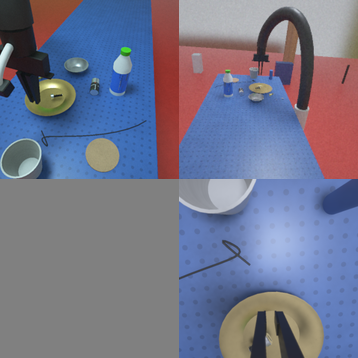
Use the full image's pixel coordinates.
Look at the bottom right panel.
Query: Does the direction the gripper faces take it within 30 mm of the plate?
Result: no
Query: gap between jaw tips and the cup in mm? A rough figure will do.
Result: 173
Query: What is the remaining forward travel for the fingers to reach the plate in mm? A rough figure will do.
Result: 71
